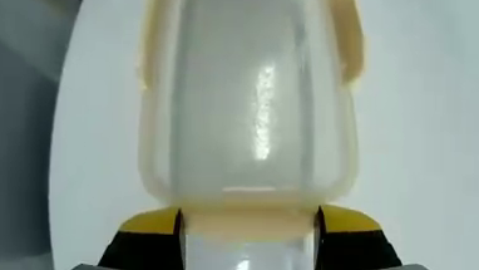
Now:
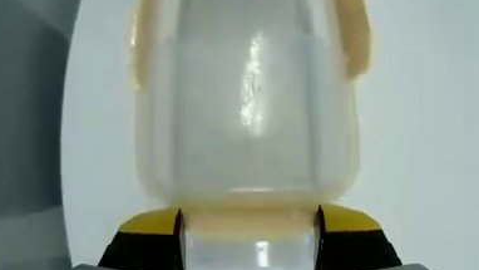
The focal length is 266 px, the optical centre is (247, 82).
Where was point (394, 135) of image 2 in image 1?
out of view
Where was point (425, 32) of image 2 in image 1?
[427, 179]
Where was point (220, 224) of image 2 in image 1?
moved
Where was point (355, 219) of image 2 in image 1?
on the gripper
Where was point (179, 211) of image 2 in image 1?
on the gripper
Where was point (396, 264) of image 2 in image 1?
on the gripper
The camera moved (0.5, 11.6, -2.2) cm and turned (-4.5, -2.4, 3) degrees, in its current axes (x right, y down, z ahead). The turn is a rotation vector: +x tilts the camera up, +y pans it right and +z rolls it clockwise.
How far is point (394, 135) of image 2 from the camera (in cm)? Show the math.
Match in image 1: out of view, so can't triangulate
Depth by eye ≈ 19.5 cm
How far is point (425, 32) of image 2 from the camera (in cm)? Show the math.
Match in image 1: (427, 179)
Lens distortion: too large to triangulate
Depth by eye ≈ 21.5 cm
